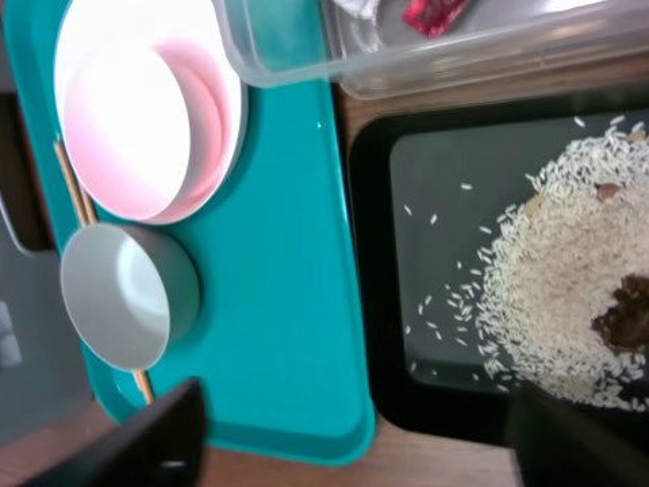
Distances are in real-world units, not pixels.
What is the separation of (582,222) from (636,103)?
65mm

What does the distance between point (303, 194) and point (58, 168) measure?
0.853 ft

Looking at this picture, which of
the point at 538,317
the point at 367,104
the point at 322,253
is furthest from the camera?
the point at 322,253

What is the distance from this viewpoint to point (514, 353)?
0.26 metres

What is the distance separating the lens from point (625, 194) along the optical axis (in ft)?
0.71

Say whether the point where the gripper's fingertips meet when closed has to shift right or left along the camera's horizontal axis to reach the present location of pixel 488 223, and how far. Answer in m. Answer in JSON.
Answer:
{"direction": "right", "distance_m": 0.091}

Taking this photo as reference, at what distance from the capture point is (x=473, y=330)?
0.27 metres

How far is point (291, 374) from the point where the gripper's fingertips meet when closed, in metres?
0.27

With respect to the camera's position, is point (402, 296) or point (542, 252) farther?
point (402, 296)

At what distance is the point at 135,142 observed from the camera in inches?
14.22

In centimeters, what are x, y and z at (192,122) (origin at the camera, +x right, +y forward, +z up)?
(-8.3, 28.5, 7.7)

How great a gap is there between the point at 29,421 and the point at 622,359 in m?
0.50

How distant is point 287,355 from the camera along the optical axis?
1.141 feet

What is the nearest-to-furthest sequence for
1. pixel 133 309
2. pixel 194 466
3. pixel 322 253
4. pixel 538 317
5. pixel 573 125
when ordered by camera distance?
pixel 194 466, pixel 573 125, pixel 538 317, pixel 322 253, pixel 133 309

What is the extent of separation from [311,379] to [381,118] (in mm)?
205

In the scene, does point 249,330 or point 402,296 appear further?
point 249,330

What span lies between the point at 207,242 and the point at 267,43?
0.635ft

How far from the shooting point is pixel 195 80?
0.959 feet

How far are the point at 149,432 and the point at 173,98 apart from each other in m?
0.31

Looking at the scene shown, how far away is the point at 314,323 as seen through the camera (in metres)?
0.33

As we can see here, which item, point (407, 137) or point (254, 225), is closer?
point (407, 137)

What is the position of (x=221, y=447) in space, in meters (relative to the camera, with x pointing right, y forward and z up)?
(-0.088, 0.385, -0.175)

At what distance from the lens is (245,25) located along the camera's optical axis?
0.20 meters

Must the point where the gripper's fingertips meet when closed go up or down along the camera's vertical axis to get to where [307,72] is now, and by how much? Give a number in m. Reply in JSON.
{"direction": "up", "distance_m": 0.104}

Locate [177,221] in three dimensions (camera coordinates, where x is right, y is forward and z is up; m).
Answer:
(-0.113, 0.349, 0.017)

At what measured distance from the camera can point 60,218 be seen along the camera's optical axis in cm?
43.0

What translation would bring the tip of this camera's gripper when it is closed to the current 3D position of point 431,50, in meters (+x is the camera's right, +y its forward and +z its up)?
(0.032, 0.062, 0.105)
